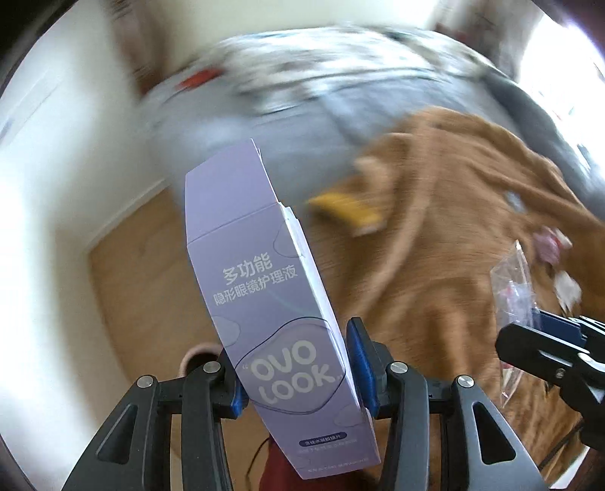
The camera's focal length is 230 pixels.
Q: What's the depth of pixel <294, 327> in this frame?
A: 3 in
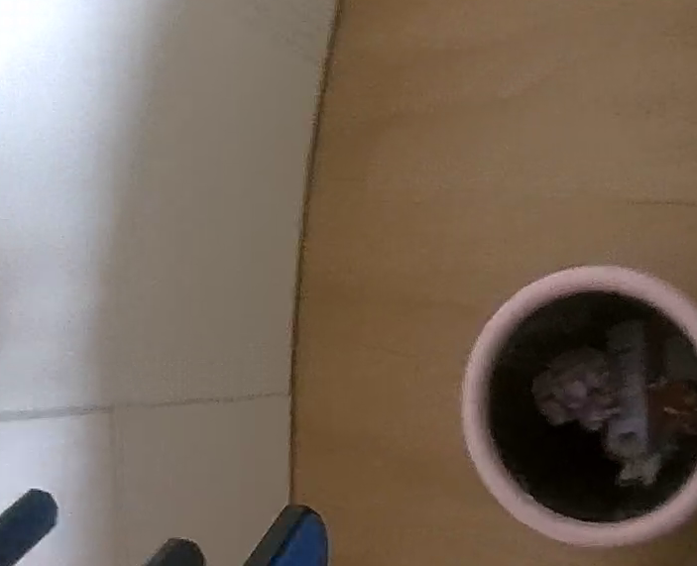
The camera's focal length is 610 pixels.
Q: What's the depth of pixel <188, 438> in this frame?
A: 25 in
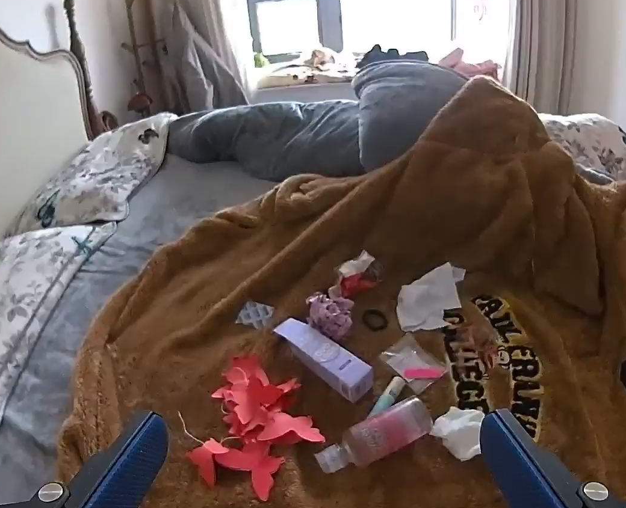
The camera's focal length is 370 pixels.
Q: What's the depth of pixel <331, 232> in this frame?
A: 23 in
